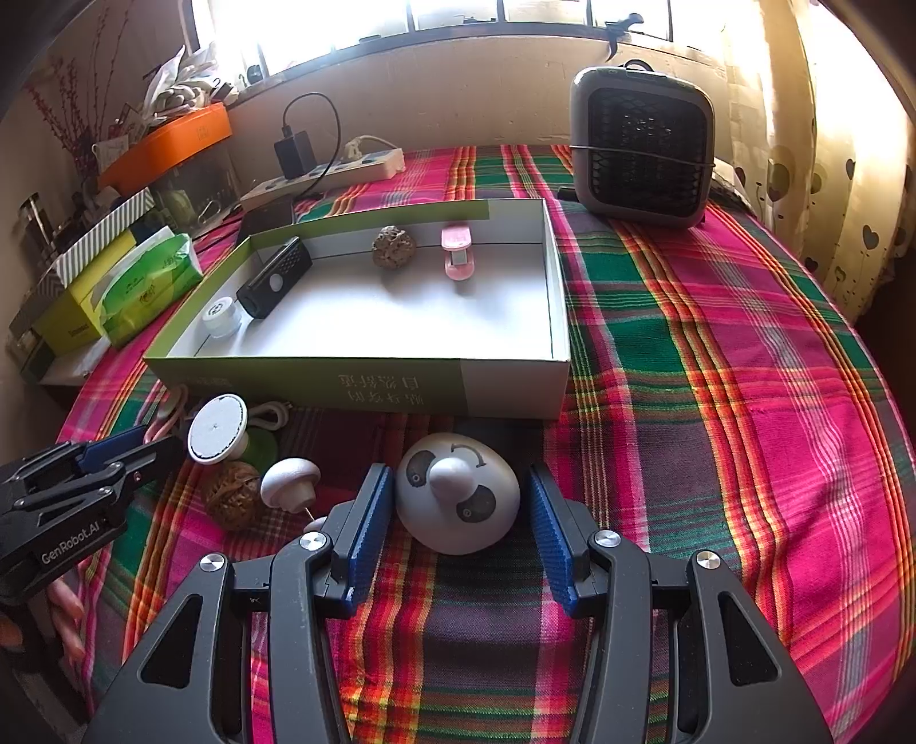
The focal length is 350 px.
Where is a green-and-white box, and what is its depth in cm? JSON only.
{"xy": [408, 339], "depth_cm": 18.2}
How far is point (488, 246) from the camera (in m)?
0.23
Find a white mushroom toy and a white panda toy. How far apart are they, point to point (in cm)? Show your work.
White mushroom toy: at (287, 486), depth: about 11.4 cm
White panda toy: at (456, 491), depth: about 10.1 cm
Offset across the image: about 6.2 cm
Depth offset = 11.4 - 10.1 = 1.3 cm
Distance = sqrt(offset across the image^2 + depth offset^2) = sqrt(6.2^2 + 1.3^2) = 6.3 cm
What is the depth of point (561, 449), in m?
0.13
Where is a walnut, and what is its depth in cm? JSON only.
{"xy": [393, 249], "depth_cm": 20.9}
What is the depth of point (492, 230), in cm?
22.5
